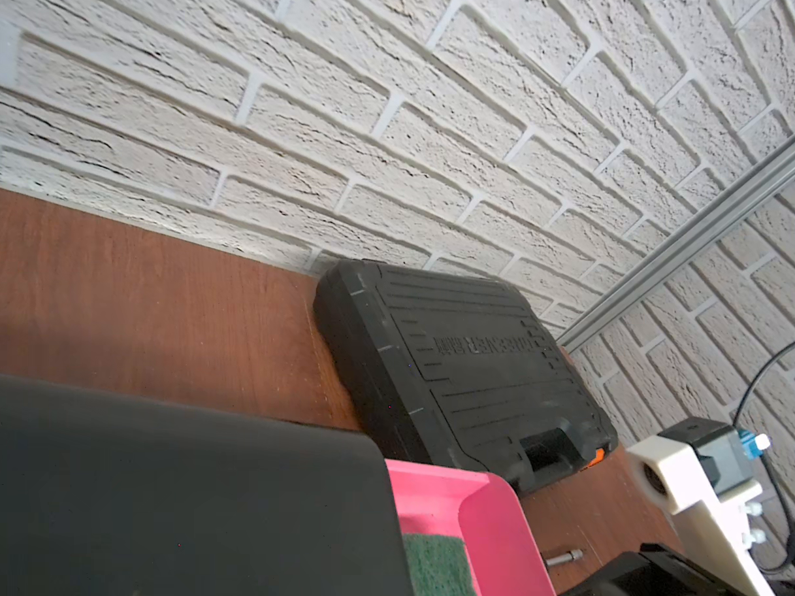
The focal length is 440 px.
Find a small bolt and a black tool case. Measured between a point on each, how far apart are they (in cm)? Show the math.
Small bolt: pixel (563, 555), depth ~ 48.9 cm
Black tool case: pixel (448, 368), depth ~ 44.6 cm
Difference in the image plane ~ 23.8 cm
Depth difference = 48.9 - 44.6 = 4.3 cm
Distance = sqrt(difference in the image plane**2 + depth difference**2) = sqrt(23.8**2 + 4.3**2) = 24.2 cm
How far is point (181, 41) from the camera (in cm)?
35.7
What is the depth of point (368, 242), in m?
0.571
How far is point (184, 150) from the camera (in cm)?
42.5
